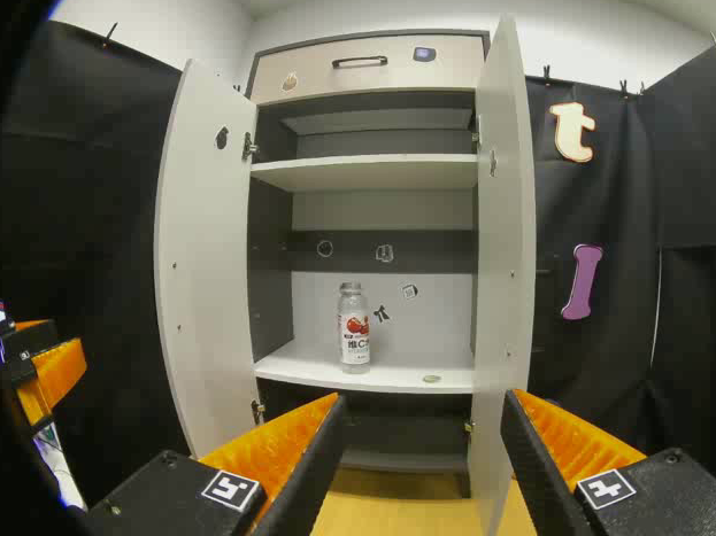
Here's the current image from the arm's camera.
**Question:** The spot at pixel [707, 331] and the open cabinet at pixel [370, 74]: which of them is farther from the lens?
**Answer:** The spot at pixel [707, 331]

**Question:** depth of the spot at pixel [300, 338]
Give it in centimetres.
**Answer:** Approximately 99.0 cm

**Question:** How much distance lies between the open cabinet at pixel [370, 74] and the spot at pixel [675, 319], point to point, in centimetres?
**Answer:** Approximately 140.0 cm

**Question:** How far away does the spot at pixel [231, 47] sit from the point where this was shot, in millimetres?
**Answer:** Approximately 1312 mm

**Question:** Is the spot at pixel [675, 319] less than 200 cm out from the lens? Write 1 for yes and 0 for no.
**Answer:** 1

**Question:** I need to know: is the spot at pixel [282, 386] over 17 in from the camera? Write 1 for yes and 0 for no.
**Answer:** 1

